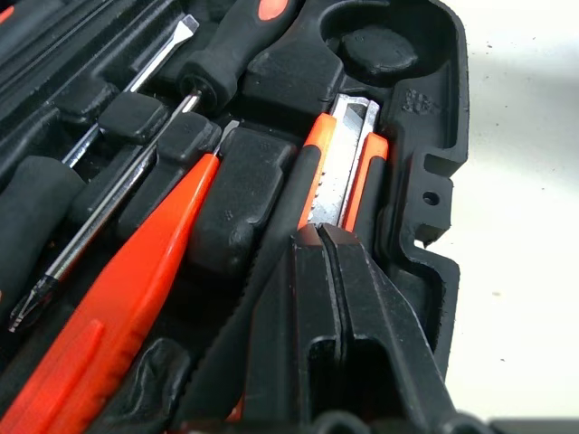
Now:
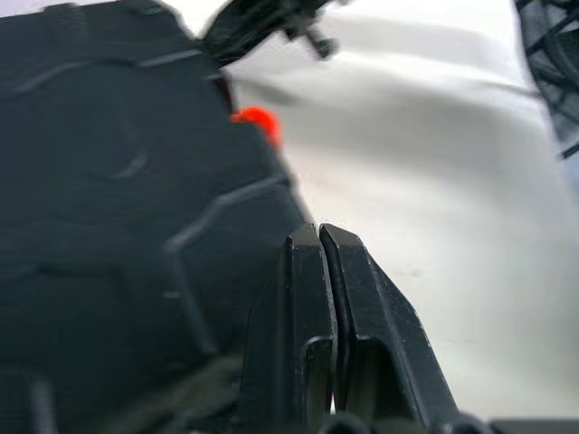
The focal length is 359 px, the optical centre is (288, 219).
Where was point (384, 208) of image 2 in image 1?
hidden
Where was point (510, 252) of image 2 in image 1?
out of view
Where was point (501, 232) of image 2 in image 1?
out of view
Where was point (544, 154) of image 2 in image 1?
out of view
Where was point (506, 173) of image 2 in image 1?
out of view
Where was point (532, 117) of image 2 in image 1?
out of view
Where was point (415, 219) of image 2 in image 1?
[505, 187]
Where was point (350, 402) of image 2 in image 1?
on the gripper
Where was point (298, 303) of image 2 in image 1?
on the gripper
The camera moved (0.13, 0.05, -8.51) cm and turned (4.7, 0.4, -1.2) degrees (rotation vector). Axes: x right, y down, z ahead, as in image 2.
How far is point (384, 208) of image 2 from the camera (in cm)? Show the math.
In image 1: hidden, so can't triangulate
Depth by eye ≈ 21.4 cm
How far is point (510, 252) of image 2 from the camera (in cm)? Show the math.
In image 1: out of view, so can't triangulate
Depth by eye ≈ 20.8 cm
